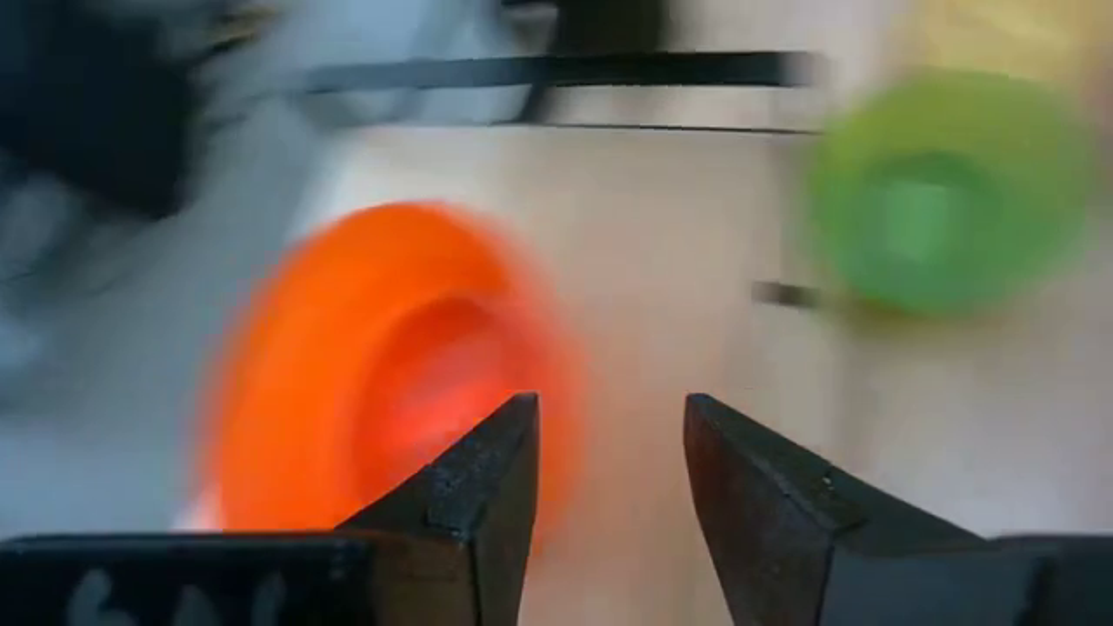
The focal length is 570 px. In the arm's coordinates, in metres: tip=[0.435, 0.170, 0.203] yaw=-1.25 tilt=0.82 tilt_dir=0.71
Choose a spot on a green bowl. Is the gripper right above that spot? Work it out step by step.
Green bowl: pixel (952, 176)
Where the gripper would land: (672, 457)
Error right in the picture ≈ 0.128 m
Error up in the picture ≈ 0.154 m
Picture right, in the arm's axes = (cos(yaw), sin(yaw)) = (cos(-1.25), sin(-1.25)) = (0.315, -0.949)
Picture up, in the arm's axes = (-sin(yaw), cos(yaw)) = (0.949, 0.315)
Move = error right * picture right + error up * picture up = 0.128 * (0.315, -0.949) + 0.154 * (0.949, 0.315) = (0.186, -0.073) m
Goal = tip + move = (0.435, 0.170) + (0.186, -0.073) = (0.621, 0.097) m
Length of the move = sqrt(0.186^2 + (-0.073)^2) = 0.200 m
Lined up (within 0.02 m)? 0.200 >= 0.02, so no
